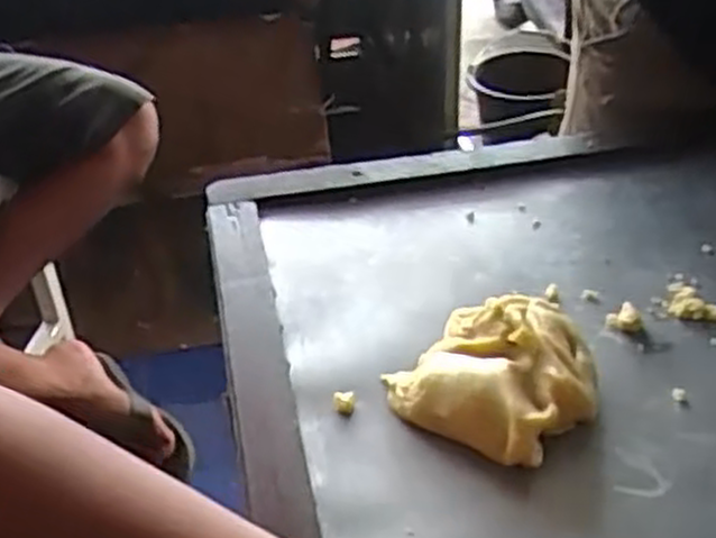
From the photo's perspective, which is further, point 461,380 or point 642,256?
point 642,256

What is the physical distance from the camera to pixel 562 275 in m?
0.669

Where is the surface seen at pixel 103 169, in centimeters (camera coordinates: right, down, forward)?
(-35.6, -14.0, 124.2)

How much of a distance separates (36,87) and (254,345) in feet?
2.565

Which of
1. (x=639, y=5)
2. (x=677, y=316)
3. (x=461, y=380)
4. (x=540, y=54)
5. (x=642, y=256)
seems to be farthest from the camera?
(x=540, y=54)

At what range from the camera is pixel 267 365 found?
1.909 feet

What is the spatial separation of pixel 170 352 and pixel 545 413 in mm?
1182

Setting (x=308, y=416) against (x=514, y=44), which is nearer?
(x=308, y=416)

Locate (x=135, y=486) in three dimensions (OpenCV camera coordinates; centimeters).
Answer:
(-8.8, 8.6, 35.0)

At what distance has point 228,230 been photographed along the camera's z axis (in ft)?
2.329

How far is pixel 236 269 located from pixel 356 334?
114 millimetres

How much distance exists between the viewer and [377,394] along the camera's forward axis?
0.569m

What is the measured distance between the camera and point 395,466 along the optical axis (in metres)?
0.518

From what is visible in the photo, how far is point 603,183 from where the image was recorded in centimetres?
74.6

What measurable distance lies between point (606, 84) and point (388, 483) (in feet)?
1.584

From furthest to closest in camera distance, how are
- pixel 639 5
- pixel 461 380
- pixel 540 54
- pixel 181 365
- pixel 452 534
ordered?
pixel 540 54
pixel 181 365
pixel 639 5
pixel 461 380
pixel 452 534

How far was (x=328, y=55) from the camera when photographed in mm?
2674

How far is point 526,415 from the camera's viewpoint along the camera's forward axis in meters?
0.509

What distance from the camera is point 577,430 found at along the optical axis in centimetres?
53.3

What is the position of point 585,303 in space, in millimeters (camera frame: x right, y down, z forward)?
(160, 25, 633)

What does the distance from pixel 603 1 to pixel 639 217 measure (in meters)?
0.214

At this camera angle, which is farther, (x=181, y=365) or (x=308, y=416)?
(x=181, y=365)

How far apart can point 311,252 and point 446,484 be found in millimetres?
245
